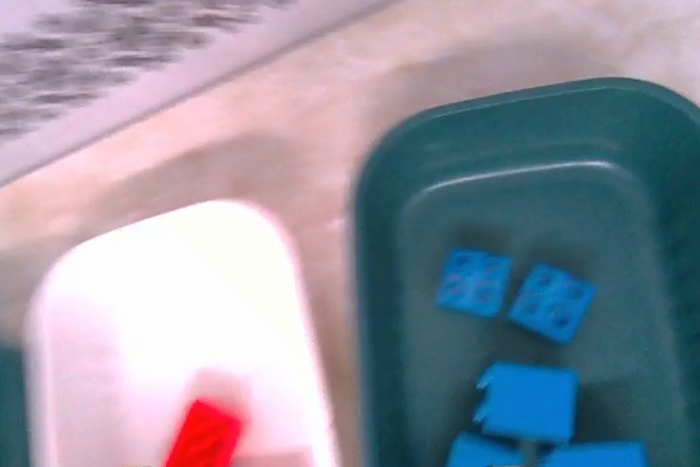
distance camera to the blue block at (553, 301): 27 centimeters
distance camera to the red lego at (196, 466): 31 centimeters
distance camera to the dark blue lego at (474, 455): 26 centimeters
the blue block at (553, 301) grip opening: 3 centimeters
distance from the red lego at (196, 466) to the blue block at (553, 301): 22 centimeters
